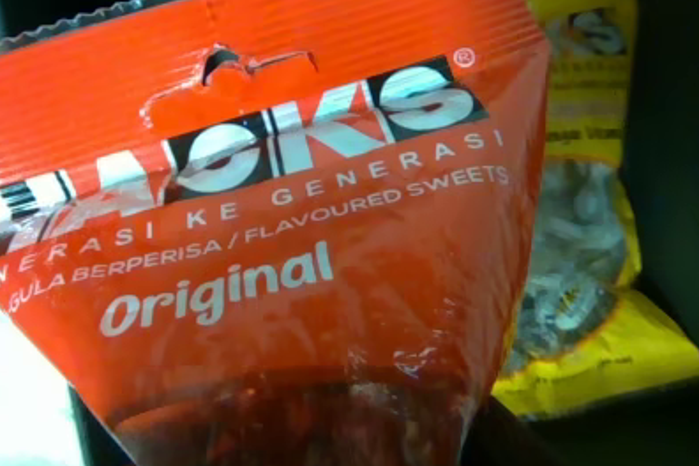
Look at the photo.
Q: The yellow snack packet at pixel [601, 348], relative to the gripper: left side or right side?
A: right
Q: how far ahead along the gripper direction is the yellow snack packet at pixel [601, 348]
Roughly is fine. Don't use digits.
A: nine centimetres
